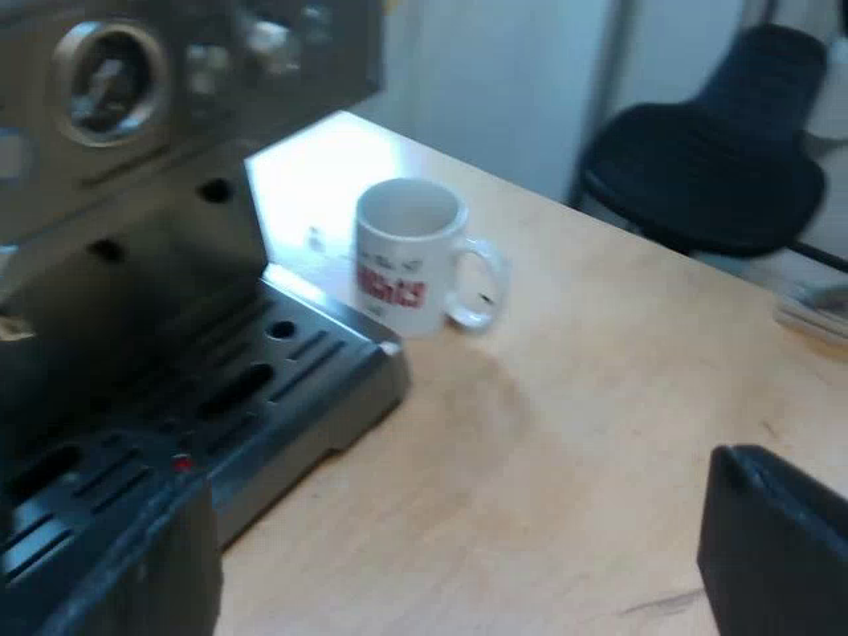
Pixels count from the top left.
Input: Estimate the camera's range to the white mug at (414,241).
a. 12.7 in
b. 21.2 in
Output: b
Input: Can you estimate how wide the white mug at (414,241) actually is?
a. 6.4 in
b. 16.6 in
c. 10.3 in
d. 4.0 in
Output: d
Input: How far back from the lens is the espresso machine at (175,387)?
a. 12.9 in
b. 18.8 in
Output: b
